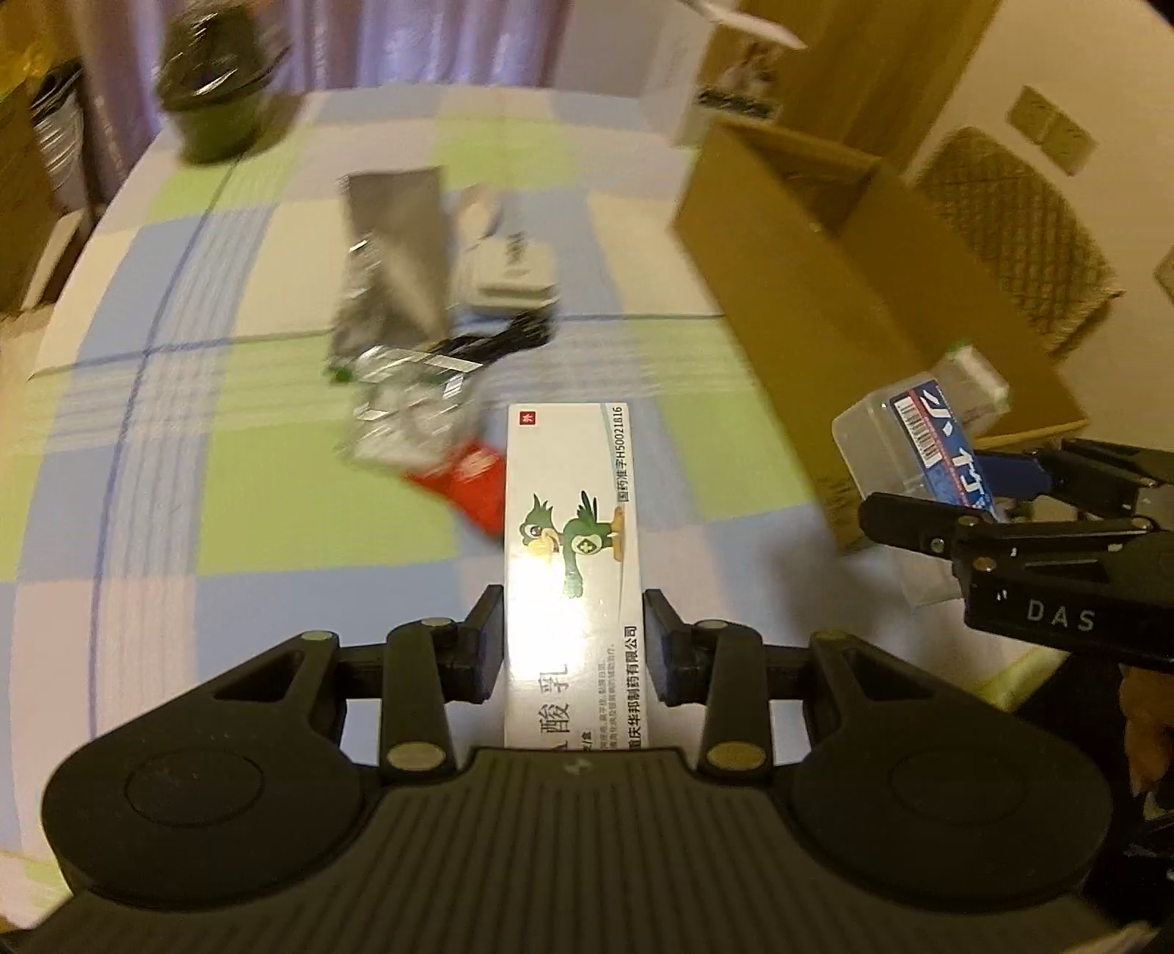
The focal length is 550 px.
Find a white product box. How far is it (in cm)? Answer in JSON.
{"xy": [577, 687], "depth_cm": 13.5}
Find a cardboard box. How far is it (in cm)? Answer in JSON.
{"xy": [841, 286], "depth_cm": 28.6}
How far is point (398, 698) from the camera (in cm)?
7.4
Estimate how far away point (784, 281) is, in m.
0.34
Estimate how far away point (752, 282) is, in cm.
37.4
